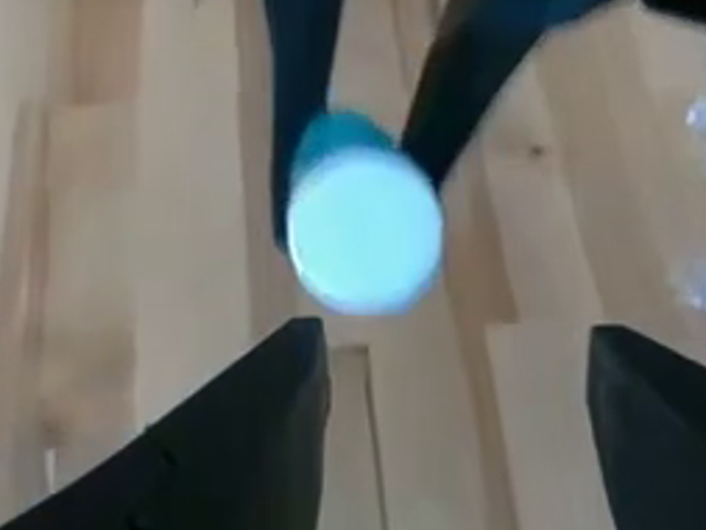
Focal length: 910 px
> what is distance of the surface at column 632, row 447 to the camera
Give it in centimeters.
That's 9.2 cm.
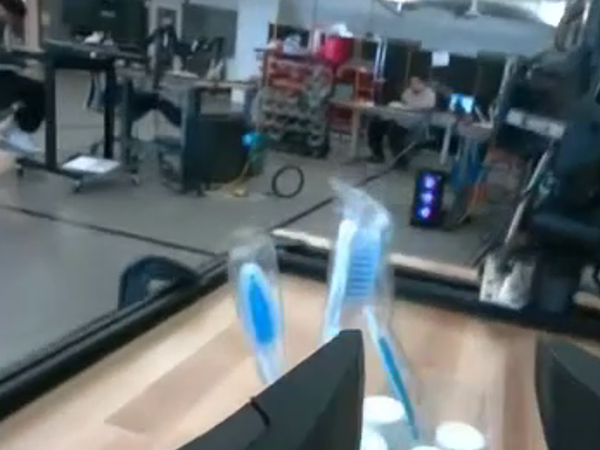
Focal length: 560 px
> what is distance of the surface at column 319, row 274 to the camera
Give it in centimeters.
That's 72.0 cm.
